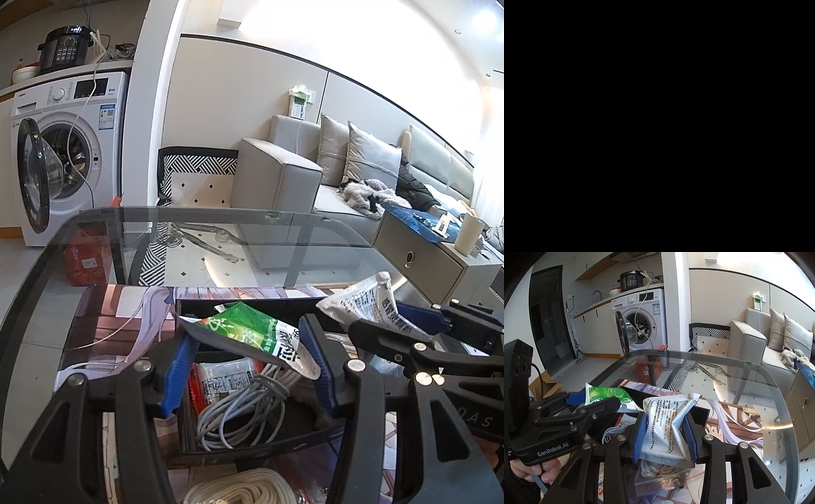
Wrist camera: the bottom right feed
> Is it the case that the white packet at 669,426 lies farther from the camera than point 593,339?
no
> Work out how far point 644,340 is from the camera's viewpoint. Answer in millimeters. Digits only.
1145
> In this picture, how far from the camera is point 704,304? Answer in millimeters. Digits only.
1157
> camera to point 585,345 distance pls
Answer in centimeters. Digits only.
171.8
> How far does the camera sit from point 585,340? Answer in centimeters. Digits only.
164.1
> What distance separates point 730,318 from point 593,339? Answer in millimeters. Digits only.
2010
